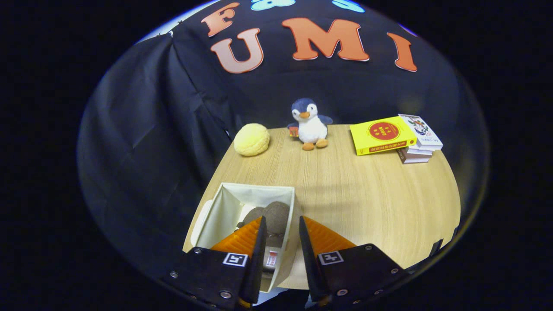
Would the yellow round plush at pixel (252, 139) go between two walls 0.2m apart? (Y/N) Y
What depth does the camera see the yellow round plush at pixel (252, 139) at (meters)? Leave out the unit. 0.560
How far off is the penguin toy at pixel (309, 125) from whoever took this picture (meters)? Leave out the unit. 0.508
Along the viewing direction, how far away is the wooden table at pixel (367, 203) (meters)? Leave out the unit. 0.354
Need depth of the open cream fabric storage box at pixel (229, 203) from the camera. (Unit: meters) Leave out the unit. 0.362
